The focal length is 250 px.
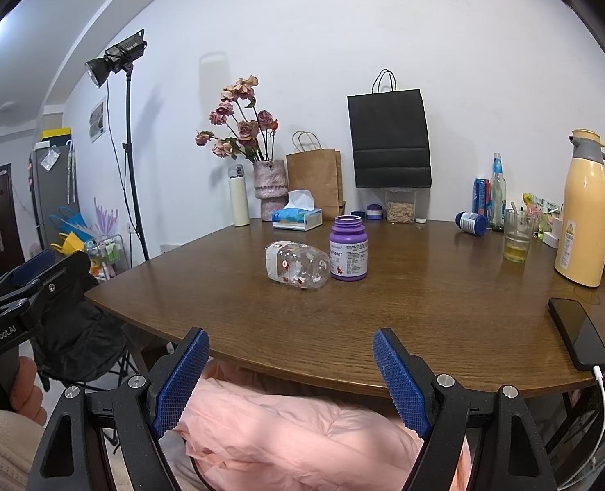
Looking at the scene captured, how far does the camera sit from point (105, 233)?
1.710m

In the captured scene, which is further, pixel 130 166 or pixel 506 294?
pixel 130 166

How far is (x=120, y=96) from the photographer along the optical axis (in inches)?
49.10

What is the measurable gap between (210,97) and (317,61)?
1.799 ft

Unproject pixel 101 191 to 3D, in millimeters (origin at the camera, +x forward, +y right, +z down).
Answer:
(1611, -1706, -498)

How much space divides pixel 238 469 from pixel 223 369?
0.686 feet

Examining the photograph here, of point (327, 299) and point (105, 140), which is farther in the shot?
point (105, 140)

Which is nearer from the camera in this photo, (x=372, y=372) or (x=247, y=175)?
(x=372, y=372)

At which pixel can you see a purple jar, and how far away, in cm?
(349, 247), 38.1 cm

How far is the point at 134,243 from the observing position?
1564mm

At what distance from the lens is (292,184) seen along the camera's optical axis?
37.47 inches

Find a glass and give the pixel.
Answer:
(517, 239)

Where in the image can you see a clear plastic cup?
[297, 266]

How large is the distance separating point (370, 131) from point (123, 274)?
0.821 meters

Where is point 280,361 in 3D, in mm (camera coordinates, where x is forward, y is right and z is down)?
(229, -21, 114)

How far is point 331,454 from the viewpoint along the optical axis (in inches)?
6.17

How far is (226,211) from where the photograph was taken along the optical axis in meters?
1.170

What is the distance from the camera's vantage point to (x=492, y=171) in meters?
0.685

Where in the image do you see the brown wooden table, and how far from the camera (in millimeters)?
(418, 311), 292 millimeters

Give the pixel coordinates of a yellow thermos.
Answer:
(584,213)

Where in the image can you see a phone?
[578,331]

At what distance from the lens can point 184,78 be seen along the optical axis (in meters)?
1.036

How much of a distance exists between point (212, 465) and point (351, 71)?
3.652 feet
